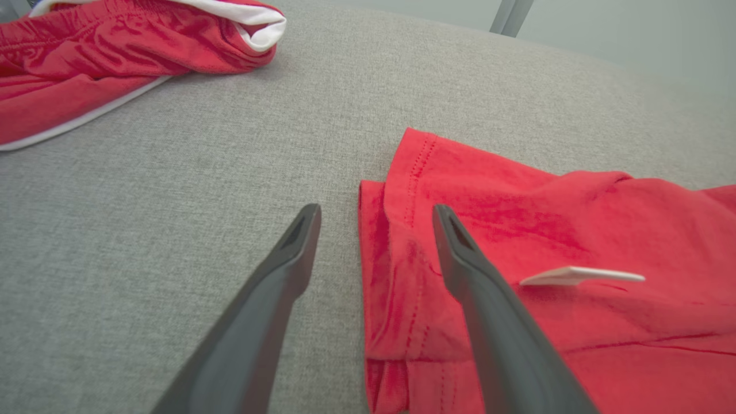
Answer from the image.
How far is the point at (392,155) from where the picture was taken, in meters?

0.171m.

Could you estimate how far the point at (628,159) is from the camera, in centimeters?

20.3cm.

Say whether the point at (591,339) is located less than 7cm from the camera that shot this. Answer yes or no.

No.

